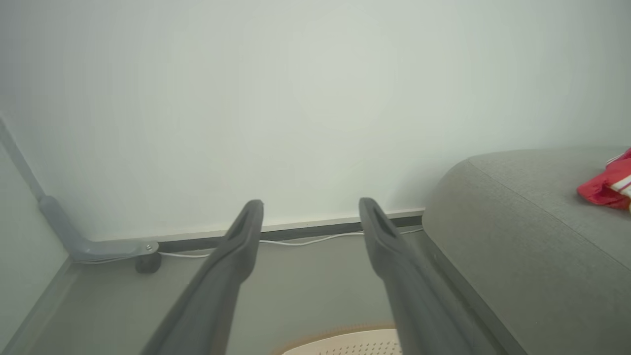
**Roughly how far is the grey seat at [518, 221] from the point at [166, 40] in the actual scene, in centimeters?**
74.0 cm.

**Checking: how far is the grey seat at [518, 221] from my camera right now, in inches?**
17.0 in.

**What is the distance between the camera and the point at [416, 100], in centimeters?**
61.7 cm.

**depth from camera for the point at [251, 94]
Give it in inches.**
20.7 in.

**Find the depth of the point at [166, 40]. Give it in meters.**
0.438 m.

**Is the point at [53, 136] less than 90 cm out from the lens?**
Yep.

